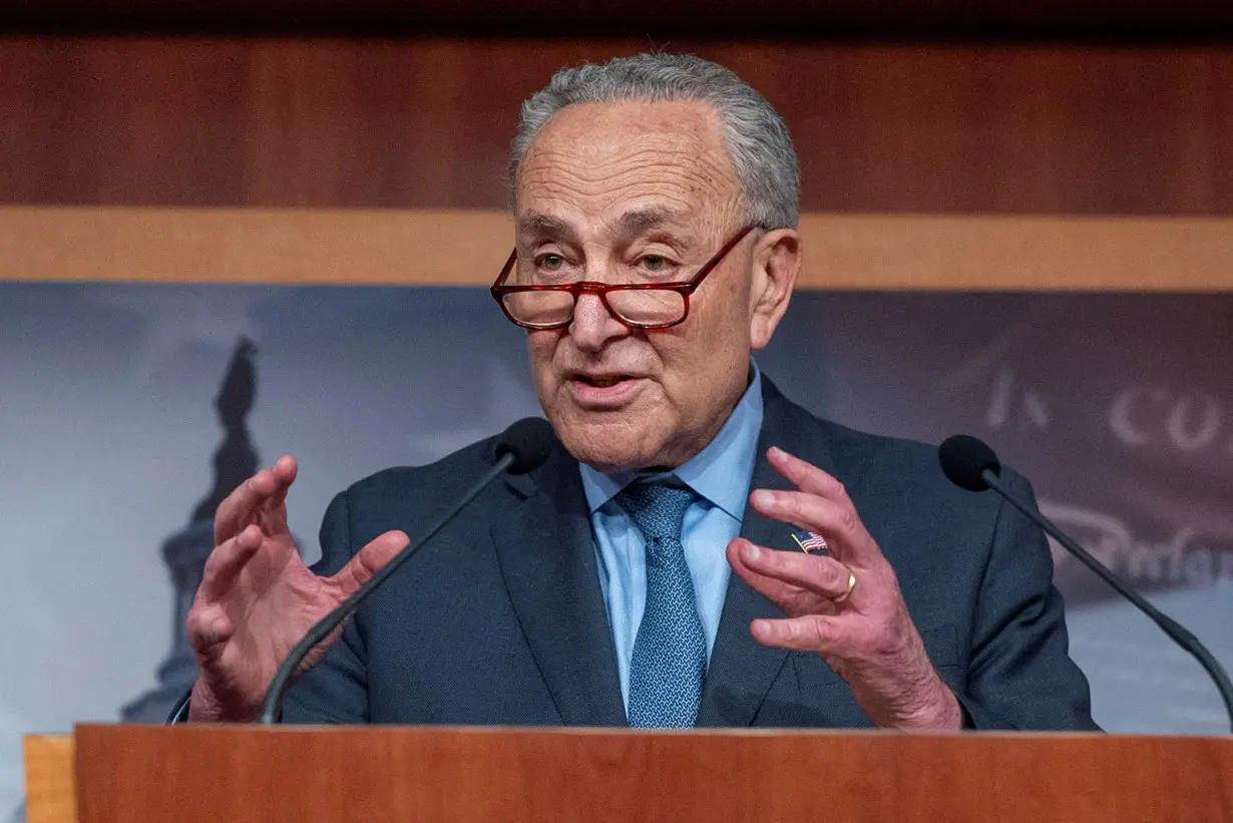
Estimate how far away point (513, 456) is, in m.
1.798
